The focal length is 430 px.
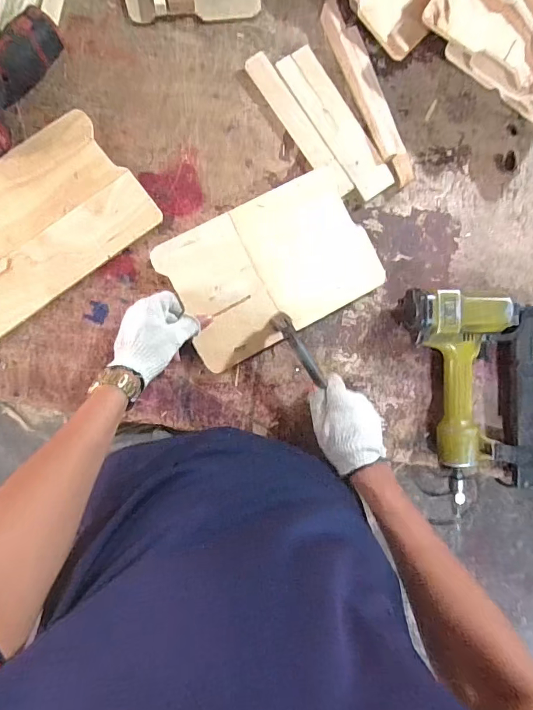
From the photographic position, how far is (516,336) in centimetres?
61.9

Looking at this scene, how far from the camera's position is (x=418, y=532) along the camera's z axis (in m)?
0.452

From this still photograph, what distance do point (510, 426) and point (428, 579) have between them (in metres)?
0.307

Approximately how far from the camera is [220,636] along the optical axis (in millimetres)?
237

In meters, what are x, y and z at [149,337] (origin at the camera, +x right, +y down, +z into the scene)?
(-0.140, -0.021, 0.509)

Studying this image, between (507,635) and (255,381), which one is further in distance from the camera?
(255,381)

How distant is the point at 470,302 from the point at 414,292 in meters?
0.077

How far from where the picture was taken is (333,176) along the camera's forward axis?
1.943 feet

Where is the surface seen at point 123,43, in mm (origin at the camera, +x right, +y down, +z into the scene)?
(-192, -419, 573)

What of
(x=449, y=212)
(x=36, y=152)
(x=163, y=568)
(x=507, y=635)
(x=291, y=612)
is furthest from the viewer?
(x=449, y=212)

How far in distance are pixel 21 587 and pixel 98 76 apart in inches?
23.67

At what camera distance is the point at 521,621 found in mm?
1345

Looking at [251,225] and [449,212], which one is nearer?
[251,225]

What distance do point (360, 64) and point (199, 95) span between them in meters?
0.228

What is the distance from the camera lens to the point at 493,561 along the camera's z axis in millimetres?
1344

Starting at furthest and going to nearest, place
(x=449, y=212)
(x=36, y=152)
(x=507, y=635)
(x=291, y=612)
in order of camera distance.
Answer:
(x=449, y=212), (x=36, y=152), (x=507, y=635), (x=291, y=612)

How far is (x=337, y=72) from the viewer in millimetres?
619

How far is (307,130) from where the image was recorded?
608mm

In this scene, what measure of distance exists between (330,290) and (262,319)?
0.361ft

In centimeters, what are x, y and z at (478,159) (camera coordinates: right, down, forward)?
(32.2, -29.7, 64.8)

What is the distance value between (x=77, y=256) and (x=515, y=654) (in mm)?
636

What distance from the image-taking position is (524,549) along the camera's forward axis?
4.595ft

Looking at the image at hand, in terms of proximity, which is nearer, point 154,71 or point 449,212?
point 154,71
